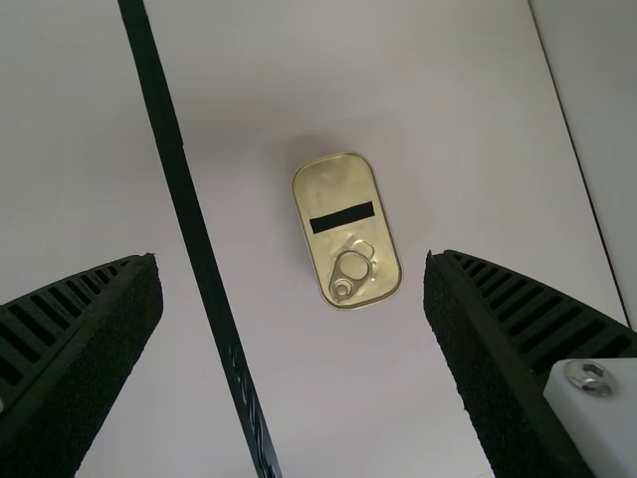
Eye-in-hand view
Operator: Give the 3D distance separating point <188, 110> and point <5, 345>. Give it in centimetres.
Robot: 25.8 centimetres.
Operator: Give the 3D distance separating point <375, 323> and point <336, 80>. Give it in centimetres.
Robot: 19.2 centimetres.
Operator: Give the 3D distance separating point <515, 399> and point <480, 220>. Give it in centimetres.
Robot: 26.8 centimetres.
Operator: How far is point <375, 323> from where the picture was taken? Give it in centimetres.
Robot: 30.2 centimetres.
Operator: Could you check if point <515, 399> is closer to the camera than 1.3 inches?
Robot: No.
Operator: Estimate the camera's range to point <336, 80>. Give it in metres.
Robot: 0.308 metres.
